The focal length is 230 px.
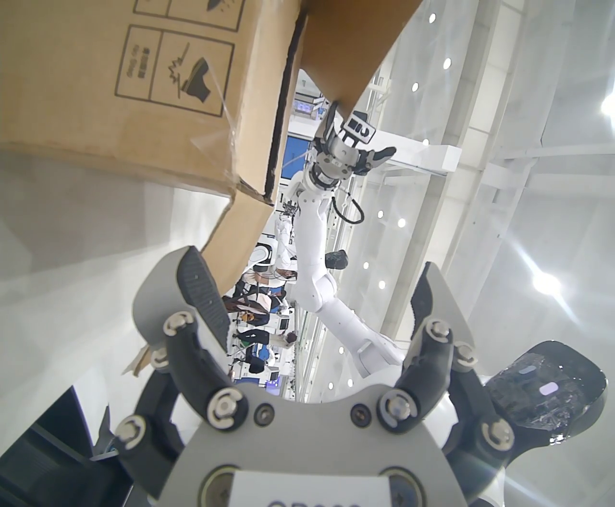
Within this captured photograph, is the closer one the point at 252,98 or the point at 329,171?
the point at 252,98

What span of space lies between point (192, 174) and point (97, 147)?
1.63 inches

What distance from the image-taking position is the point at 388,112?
17.708ft

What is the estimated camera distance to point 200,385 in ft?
0.21

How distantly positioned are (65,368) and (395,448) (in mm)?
313

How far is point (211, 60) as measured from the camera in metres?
0.10

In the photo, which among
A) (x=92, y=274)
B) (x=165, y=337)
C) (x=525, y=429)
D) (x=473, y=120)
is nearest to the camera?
(x=165, y=337)

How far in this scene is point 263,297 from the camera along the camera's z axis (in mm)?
3088

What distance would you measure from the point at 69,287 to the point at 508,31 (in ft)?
20.85

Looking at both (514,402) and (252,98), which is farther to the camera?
(514,402)

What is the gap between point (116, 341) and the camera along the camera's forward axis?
28.6cm

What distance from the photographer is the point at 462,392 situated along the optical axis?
7.0 cm

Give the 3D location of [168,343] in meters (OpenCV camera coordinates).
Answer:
(-0.047, 0.030, 0.073)

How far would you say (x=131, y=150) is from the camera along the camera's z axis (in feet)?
0.31

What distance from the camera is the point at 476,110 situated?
4045 millimetres

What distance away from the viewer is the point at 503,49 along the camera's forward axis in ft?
11.96

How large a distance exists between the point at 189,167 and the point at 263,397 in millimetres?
97

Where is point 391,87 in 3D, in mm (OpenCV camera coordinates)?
(1832, -3904, 5243)

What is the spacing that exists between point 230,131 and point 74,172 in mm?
191

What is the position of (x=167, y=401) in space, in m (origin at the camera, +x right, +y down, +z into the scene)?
(-0.048, 0.049, 0.073)

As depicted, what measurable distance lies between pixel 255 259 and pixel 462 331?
207.5 centimetres

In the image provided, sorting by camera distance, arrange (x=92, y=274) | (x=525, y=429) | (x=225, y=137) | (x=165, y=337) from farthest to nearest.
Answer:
(x=525, y=429) > (x=92, y=274) > (x=225, y=137) > (x=165, y=337)

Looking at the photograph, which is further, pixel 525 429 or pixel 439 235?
pixel 439 235
